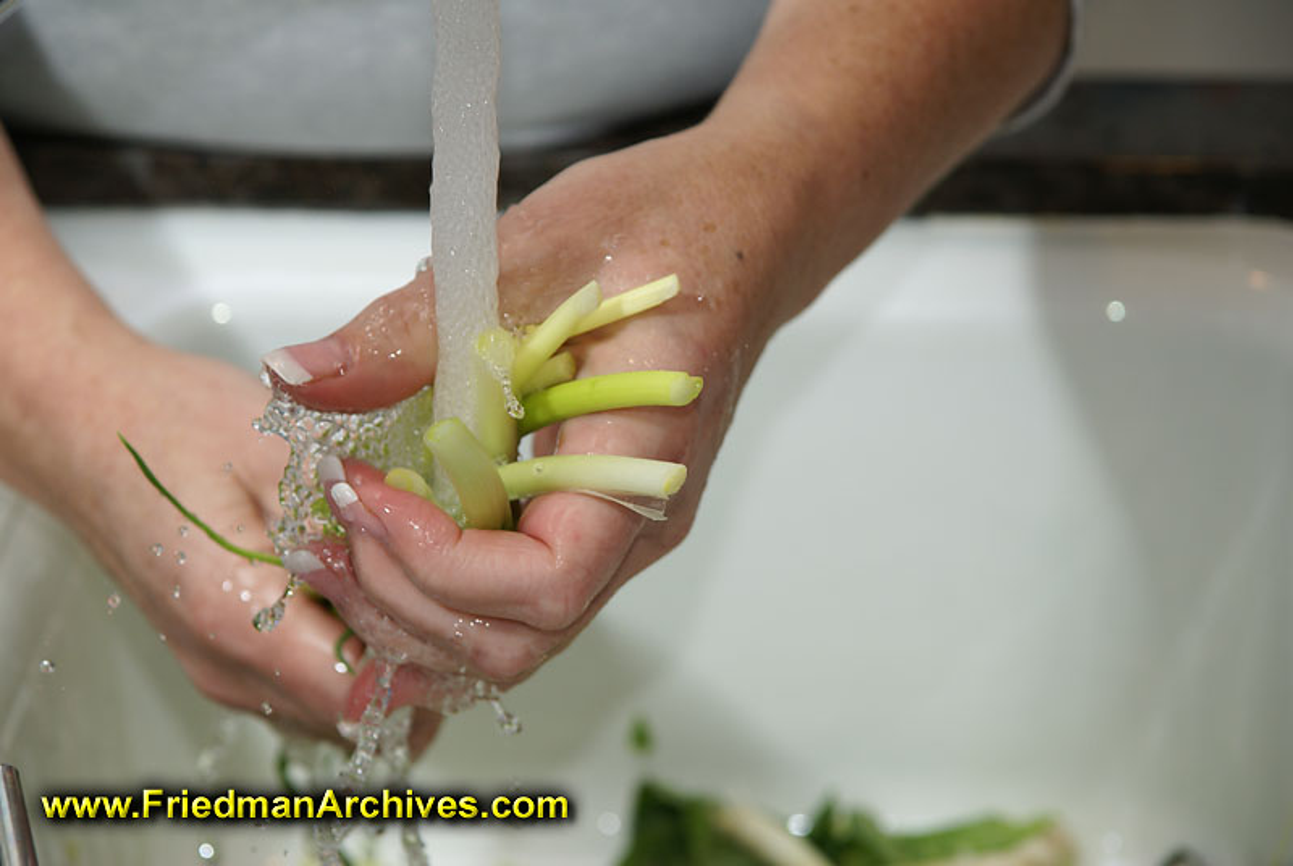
From the lens, the bundle of green onion at x=542, y=407 is about 47.5 cm away.
Of point x=461, y=480 and point x=118, y=711, the shallower in depth is point x=461, y=480.
The range from the camera to point x=249, y=500 is 54.3 cm.
Measured point to point, point x=118, y=711 and the bundle of green onion at x=542, y=407 are 23.2 cm apart.
Between point x=249, y=500 and point x=657, y=327, the distance is 13.3 cm.
The range from the camera to point x=657, y=327 is 48.6 cm.
